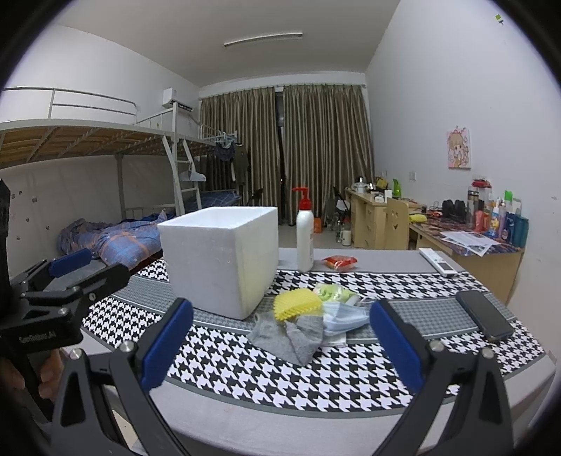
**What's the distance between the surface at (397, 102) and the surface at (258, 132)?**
About 2.55 m.

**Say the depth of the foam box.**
About 0.31 m.

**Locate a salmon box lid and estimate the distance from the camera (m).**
I don't see a salmon box lid.

